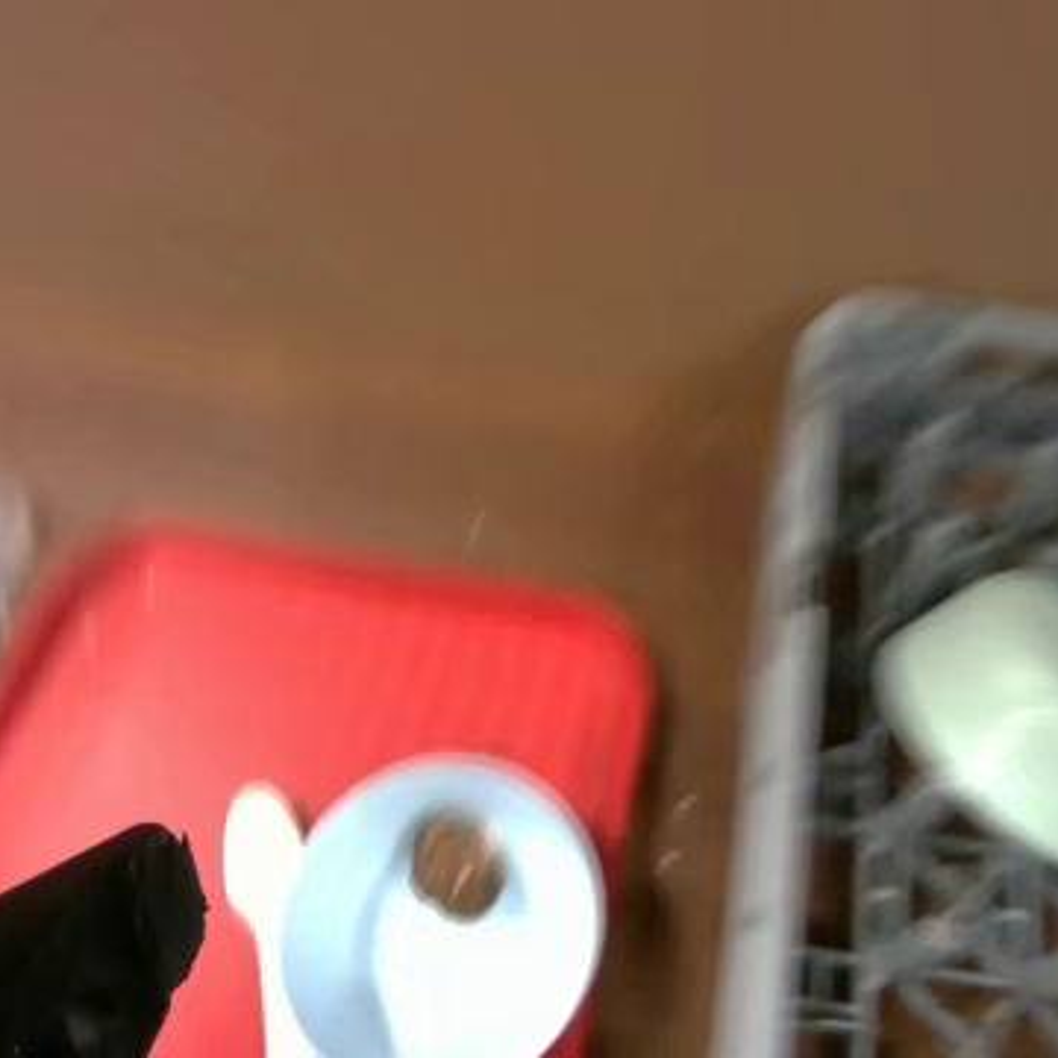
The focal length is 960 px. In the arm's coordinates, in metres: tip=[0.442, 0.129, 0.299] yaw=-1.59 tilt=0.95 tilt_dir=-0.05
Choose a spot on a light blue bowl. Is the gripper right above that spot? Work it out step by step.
Light blue bowl: pixel (409, 983)
Going straight down, the gripper lands at: (609, 1026)
Error right in the image ≈ -0.079 m
Error up in the image ≈ 0.015 m
Image right, in the arm's axes = (cos(yaw), sin(yaw)) = (cos(-1.59), sin(-1.59)) = (-0.019, -1.000)
Image up, in the arm's axes = (-sin(yaw), cos(yaw)) = (1.000, -0.019)
Move = error right * image right + error up * image up = -0.079 * (-0.019, -1.000) + 0.015 * (1.000, -0.019) = (0.017, 0.079) m
New position = tip + move = (0.442, 0.129) + (0.017, 0.079) = (0.459, 0.208) m
Distance to move = sqrt(0.017^2 + 0.079^2) = 0.081 m
Lined up (within 0.02 m)? 0.081 >= 0.02, so no
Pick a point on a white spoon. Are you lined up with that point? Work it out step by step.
White spoon: pixel (260, 821)
Going straight down, the gripper lands at: (609, 1026)
Error right in the image ≈ -0.148 m
Error up in the image ≈ 0.076 m
Image right, in the arm's axes = (cos(yaw), sin(yaw)) = (cos(-1.59), sin(-1.59)) = (-0.019, -1.000)
Image up, in the arm's axes = (-sin(yaw), cos(yaw)) = (1.000, -0.019)
Move = error right * image right + error up * image up = -0.148 * (-0.019, -1.000) + 0.076 * (1.000, -0.019) = (0.079, 0.147) m
New position = tip + move = (0.442, 0.129) + (0.079, 0.147) = (0.521, 0.276) m
Distance to move = sqrt(0.079^2 + 0.147^2) = 0.167 m
Lined up (within 0.02 m)? 0.167 >= 0.02, so no
